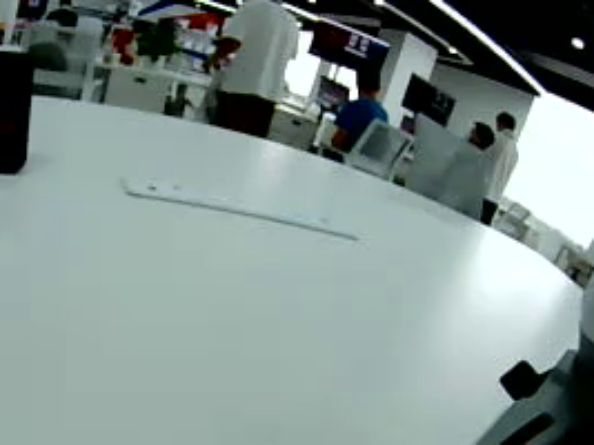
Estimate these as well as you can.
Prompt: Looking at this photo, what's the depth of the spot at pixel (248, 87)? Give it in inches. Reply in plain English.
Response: From the lens, the spot at pixel (248, 87) is about 105.7 inches away.

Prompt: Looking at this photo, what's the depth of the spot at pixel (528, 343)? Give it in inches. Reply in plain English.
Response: From the lens, the spot at pixel (528, 343) is about 18.7 inches away.

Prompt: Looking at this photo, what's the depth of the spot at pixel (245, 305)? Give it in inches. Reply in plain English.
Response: From the lens, the spot at pixel (245, 305) is about 11.9 inches away.

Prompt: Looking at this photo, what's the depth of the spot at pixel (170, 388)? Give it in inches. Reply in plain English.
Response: From the lens, the spot at pixel (170, 388) is about 8.1 inches away.

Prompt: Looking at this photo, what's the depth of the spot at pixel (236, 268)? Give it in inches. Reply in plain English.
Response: From the lens, the spot at pixel (236, 268) is about 13.7 inches away.

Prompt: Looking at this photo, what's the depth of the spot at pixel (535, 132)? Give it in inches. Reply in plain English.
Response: From the lens, the spot at pixel (535, 132) is about 231.9 inches away.

